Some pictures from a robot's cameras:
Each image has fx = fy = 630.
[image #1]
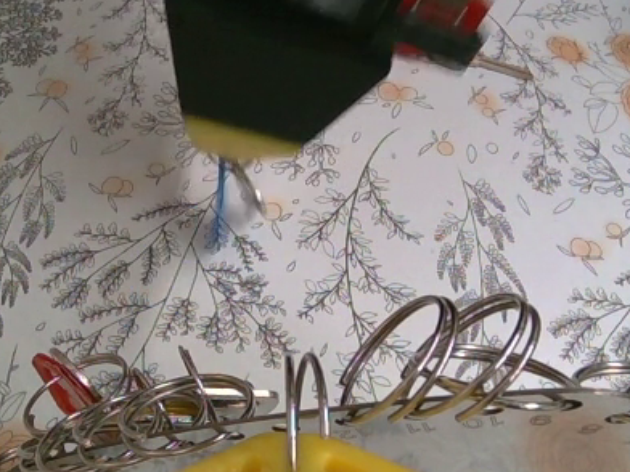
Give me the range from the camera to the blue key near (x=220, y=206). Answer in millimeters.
264
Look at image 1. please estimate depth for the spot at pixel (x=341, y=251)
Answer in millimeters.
261
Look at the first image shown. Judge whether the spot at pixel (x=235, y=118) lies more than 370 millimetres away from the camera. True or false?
False
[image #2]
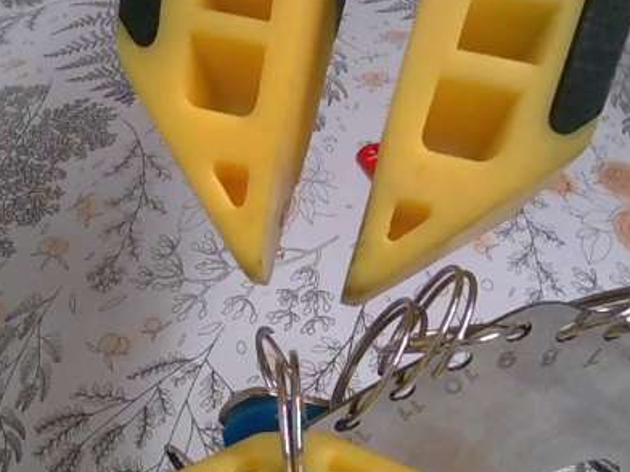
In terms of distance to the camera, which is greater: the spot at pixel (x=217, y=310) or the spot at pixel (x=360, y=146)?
spot at pixel (x=360, y=146)
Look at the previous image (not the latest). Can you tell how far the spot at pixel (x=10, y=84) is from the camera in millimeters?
293
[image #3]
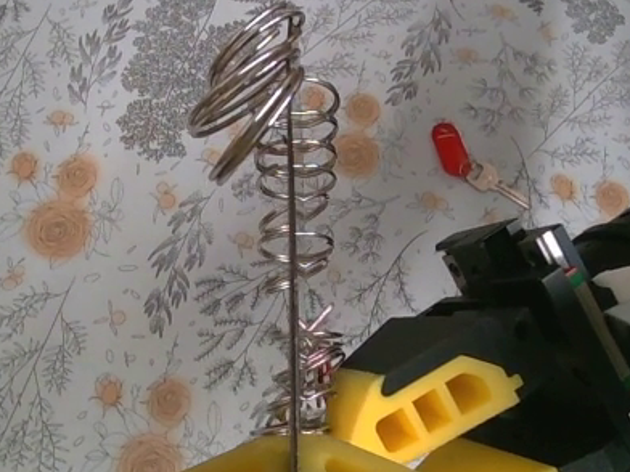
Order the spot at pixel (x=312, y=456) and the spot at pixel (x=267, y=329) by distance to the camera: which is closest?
spot at pixel (x=312, y=456)
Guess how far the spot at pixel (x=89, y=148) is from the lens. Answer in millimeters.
451
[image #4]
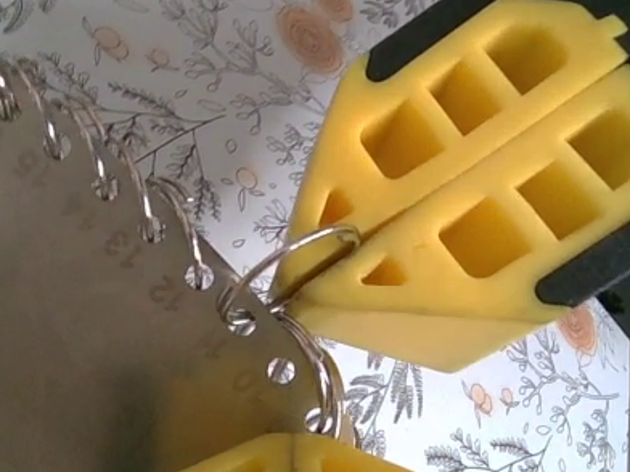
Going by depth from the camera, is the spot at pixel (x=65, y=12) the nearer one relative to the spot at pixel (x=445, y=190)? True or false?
False
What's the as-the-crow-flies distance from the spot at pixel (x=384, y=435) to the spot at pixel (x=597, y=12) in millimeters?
165
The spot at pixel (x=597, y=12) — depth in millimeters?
99
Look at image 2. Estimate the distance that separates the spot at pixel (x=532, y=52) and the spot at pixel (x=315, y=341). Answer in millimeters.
205
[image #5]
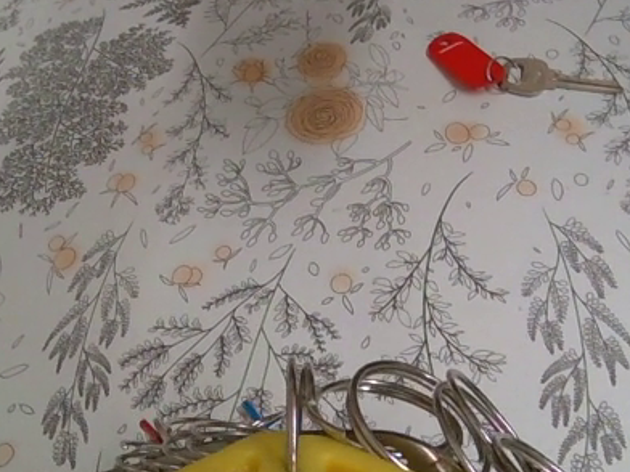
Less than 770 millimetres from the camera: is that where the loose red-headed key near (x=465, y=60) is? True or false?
True
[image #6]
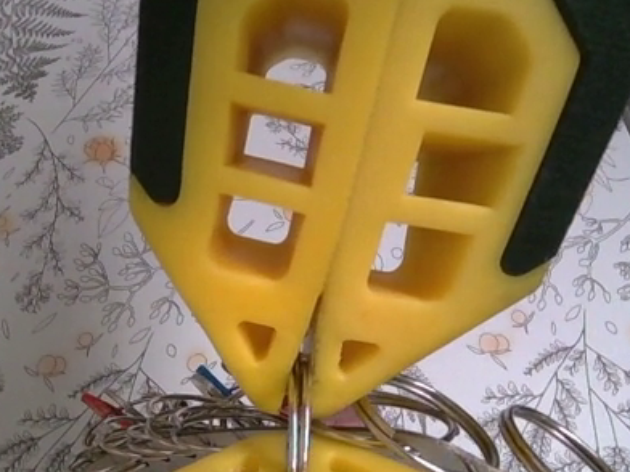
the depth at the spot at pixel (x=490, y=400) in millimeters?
275
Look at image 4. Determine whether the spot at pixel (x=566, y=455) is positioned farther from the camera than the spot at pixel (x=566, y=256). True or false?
True
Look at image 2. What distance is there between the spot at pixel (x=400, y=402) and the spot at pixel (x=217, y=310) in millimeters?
184
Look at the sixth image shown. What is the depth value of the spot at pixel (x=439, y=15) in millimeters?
65
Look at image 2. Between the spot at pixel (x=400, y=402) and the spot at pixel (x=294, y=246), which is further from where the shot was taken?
spot at pixel (x=294, y=246)
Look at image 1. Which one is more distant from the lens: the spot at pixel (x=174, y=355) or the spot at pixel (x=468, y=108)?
spot at pixel (x=468, y=108)
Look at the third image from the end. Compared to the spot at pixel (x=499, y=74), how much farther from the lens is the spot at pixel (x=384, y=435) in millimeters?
126
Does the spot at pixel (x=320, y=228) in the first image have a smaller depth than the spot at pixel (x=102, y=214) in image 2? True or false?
True
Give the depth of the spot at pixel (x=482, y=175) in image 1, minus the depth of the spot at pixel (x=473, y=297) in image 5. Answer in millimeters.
44
